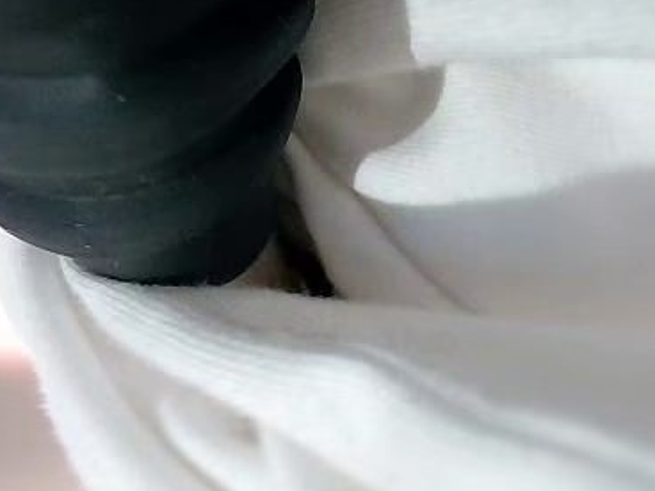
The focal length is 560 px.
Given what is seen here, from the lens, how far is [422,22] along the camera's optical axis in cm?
6.4

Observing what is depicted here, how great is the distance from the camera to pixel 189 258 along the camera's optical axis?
0.071m

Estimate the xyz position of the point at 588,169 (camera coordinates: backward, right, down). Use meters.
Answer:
(-0.075, 0.035, -0.010)

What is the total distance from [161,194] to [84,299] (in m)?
0.022

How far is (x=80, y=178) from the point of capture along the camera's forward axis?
0.196 feet

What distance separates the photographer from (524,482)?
0.184ft

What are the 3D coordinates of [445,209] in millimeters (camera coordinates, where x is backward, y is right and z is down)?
(-82, 18, -5)

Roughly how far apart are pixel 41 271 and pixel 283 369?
0.114 ft

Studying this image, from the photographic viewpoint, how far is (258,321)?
0.069 metres

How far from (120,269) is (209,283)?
12mm

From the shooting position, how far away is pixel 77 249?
0.067m

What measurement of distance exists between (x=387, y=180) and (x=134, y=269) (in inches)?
1.49

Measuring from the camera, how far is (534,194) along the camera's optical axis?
0.254ft

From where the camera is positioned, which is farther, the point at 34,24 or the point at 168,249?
the point at 168,249

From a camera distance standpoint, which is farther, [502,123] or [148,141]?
[502,123]

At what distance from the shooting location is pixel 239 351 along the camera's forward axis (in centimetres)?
6.5

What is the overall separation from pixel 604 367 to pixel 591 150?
0.094 feet

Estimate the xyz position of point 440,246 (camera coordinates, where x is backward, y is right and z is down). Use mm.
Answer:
(-84, 17, 0)

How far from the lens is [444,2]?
0.202 ft
